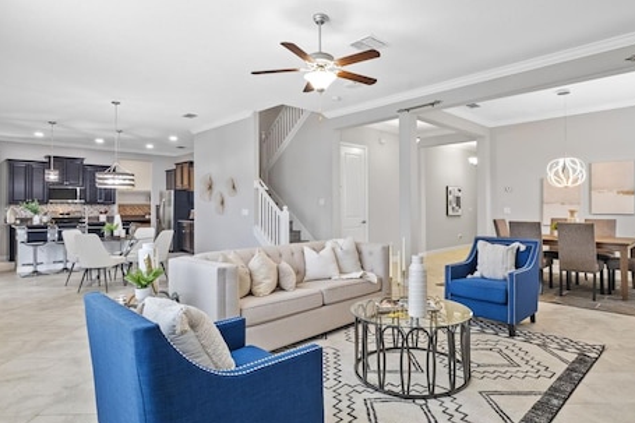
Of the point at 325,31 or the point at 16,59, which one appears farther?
the point at 16,59

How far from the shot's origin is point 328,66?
3.41 m

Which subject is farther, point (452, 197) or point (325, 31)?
point (452, 197)

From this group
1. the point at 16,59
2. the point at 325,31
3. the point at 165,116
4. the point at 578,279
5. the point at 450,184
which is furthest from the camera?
the point at 450,184

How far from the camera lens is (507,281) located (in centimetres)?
376

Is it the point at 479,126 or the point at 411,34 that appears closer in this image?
the point at 411,34

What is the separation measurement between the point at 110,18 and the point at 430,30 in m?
2.84

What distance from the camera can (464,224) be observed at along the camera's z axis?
1127 cm

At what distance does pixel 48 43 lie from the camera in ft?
14.0

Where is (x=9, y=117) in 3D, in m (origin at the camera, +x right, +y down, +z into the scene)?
(-5.55, -1.70, 7.78)

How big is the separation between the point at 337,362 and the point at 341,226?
433 cm

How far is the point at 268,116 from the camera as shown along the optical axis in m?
8.52

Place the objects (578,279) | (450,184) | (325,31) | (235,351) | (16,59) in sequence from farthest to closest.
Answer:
(450,184)
(578,279)
(16,59)
(325,31)
(235,351)

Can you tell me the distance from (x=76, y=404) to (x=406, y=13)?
377 cm

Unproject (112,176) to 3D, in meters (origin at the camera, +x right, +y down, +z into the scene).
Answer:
(-3.70, -0.64, 7.71)

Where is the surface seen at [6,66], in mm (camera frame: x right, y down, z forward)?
(-3577, -1685, 4959)

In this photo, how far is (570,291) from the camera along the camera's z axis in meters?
5.42

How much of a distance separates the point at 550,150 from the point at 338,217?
163 inches

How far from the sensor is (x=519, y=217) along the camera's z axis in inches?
304

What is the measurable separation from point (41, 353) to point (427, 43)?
4.55 m

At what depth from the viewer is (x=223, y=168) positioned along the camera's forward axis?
7.75 m

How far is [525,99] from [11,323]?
7484mm

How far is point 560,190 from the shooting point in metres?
7.18
